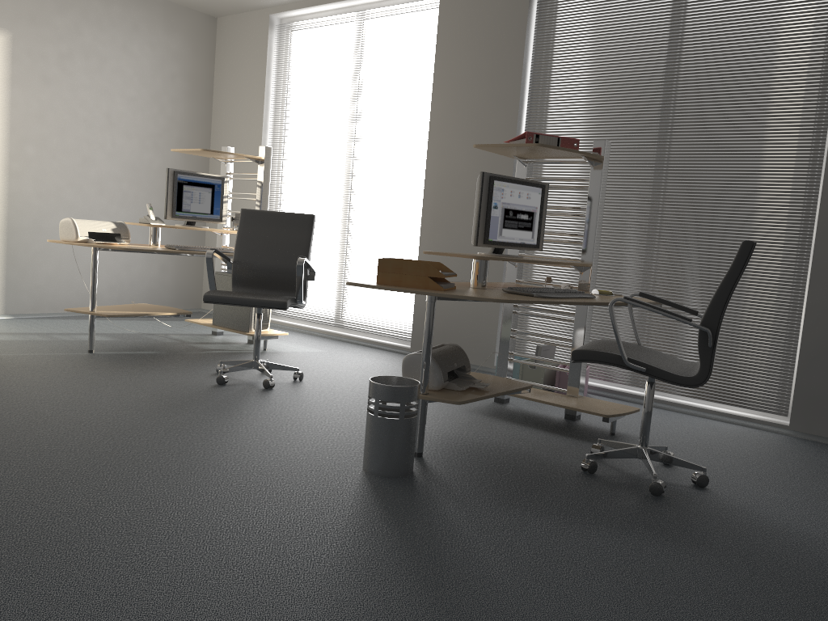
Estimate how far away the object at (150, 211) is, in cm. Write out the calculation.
Endpoints: (139, 221), (164, 221)
Physical size ≈ 18.6 cm
Size in the image = 164 - 139 = 25 px
Focal length ≈ 720 px
Depth = focal length * physical size / size in the image = 720 * 18.6 / 25 = 535.7 cm
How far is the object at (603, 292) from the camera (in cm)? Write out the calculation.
Endpoints: (590, 291), (613, 292)
Physical size ≈ 12.3 cm
Size in the image = sqrt((613 - 590)^2 + (292 - 291)^2) = 23 px
Depth = focal length * physical size / size in the image = 720 * 12.3 / 23 = 385.0 cm
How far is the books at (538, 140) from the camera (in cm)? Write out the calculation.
Endpoints: (505, 141), (578, 149)
Physical size ≈ 39.9 cm
Size in the image = sqrt((578 - 505)^2 + (149 - 141)^2) = 73 px
Depth = focal length * physical size / size in the image = 720 * 39.9 / 73 = 393.5 cm
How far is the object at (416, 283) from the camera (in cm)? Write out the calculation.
Endpoints: (376, 278), (455, 285)
Physical size ≈ 35.6 cm
Size in the image = sqrt((455 - 376)^2 + (285 - 278)^2) = 79 px
Depth = focal length * physical size / size in the image = 720 * 35.6 / 79 = 324.5 cm
